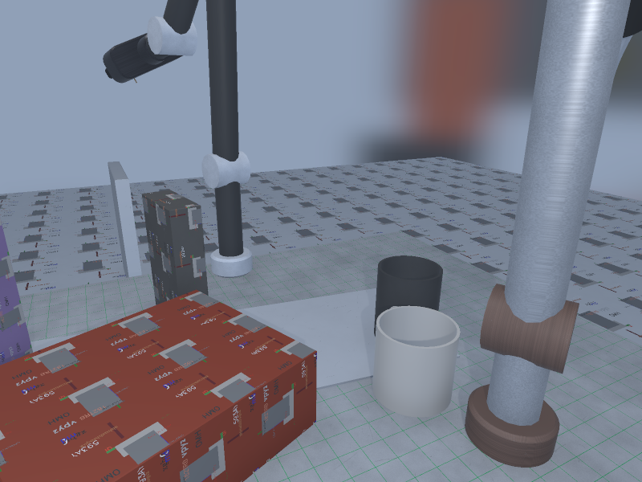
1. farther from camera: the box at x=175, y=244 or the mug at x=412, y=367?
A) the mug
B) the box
B) the box
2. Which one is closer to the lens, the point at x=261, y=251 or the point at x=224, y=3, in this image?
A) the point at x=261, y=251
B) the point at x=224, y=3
B) the point at x=224, y=3
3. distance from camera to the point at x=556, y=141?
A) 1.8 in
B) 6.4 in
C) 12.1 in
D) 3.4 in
C) 12.1 in
